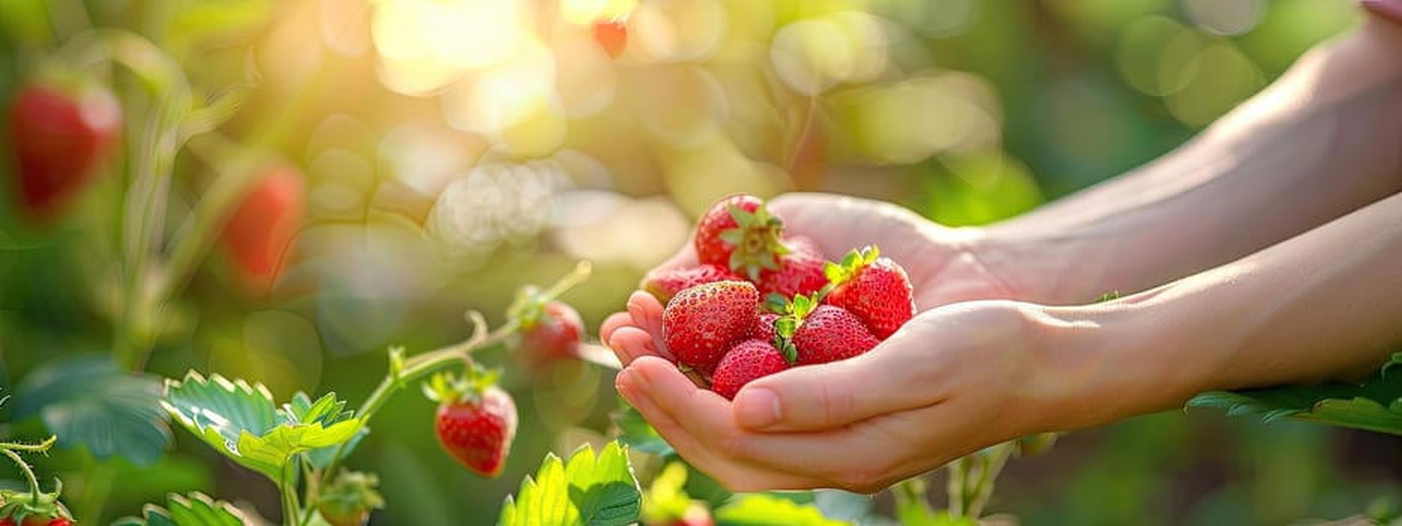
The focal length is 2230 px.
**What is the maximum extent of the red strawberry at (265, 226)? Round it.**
4 centimetres

